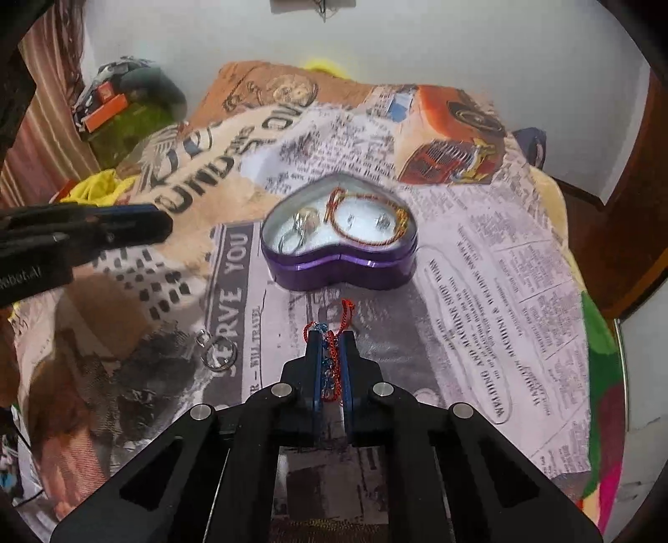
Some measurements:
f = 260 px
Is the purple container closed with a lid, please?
No, it's open.
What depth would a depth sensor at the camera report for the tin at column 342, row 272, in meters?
0.16 meters.
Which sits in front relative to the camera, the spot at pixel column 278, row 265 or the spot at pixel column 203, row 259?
The spot at pixel column 278, row 265.
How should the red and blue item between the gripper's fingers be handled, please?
Hold it gently and avoid snagging it.
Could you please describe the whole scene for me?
A black gripper reaches over a surface covered with printed, newspaper-style fabric or paper, with a red and blue beaded or braided item between its fingers. Ahead of it is an open purple container holding a few pieces of jewellery, and some metal rings lie on the surface to the left. A pale wall, a curtain and a pile of colourful items are in the background.
